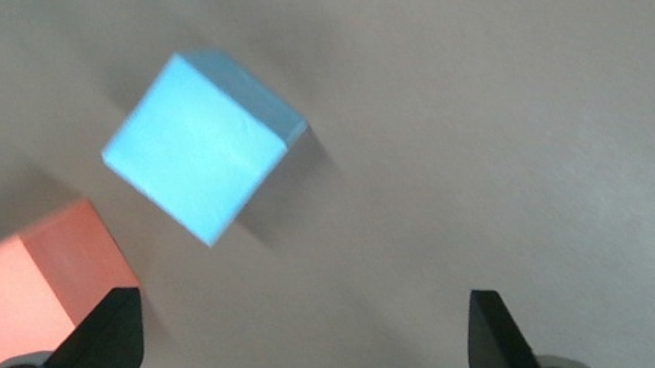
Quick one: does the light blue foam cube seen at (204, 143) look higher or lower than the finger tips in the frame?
higher
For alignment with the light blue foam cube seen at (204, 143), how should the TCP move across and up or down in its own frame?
left by 4.9 cm, up by 4.1 cm
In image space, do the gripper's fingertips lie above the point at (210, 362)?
yes
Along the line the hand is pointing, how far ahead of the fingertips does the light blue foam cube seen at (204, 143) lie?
8.0 cm
